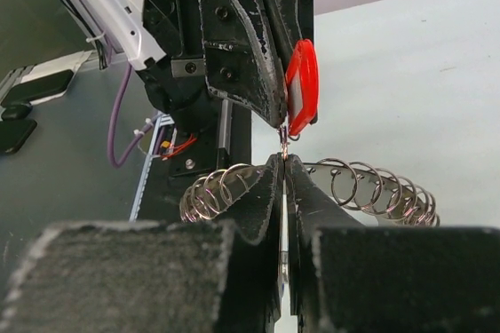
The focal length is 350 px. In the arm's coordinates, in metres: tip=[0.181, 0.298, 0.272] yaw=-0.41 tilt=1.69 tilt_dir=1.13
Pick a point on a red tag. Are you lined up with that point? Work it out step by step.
Red tag: pixel (303, 80)
Where the gripper would land, going straight down: (285, 161)
Offset right in the image ≈ 0.017 m
Offset up in the image ≈ -0.019 m (measured parallel to the ground, though from here the point appears above the landing spot)
Image right, in the arm's axes = (cos(yaw), sin(yaw)) = (cos(-0.41), sin(-0.41)) = (0.917, -0.399)
Image up, in the arm's axes = (-sin(yaw), cos(yaw)) = (0.399, 0.917)
Move = offset right · image right + offset up · image up = 0.017 · (0.917, -0.399) + (-0.019) · (0.399, 0.917) = (0.008, -0.024) m
New position = tip + move = (0.181, 0.298) + (0.008, -0.024) = (0.189, 0.274) m
Length of the move = √(0.008² + (-0.024)²) = 0.025 m
Lined up (within 0.02 m)? 0.025 ≥ 0.02, so no
